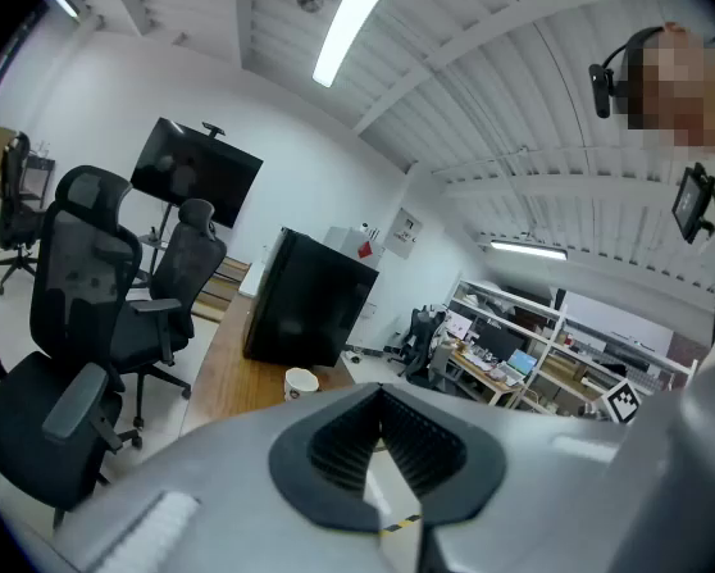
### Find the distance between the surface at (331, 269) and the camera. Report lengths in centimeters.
approximately 67.6 cm

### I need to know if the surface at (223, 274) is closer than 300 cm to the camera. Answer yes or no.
yes

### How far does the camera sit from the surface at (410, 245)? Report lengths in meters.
approximately 2.676 m

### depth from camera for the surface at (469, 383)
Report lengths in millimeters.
approximately 2836 mm

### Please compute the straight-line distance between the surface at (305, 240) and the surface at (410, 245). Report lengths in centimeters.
approximately 230.7 cm

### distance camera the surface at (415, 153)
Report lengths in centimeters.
approximately 228.5 cm

